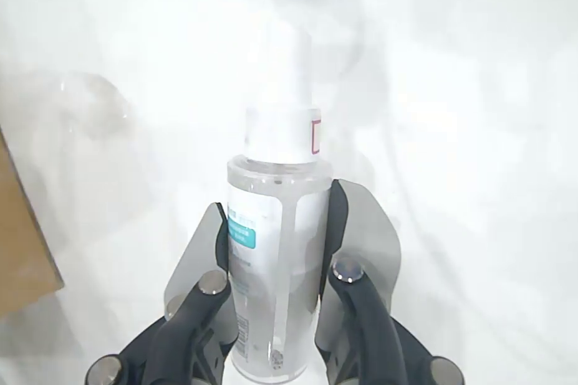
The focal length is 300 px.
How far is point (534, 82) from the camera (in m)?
0.138
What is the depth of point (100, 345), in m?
0.301
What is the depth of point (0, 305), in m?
0.247
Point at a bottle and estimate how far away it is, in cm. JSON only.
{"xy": [279, 184], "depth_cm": 9.1}
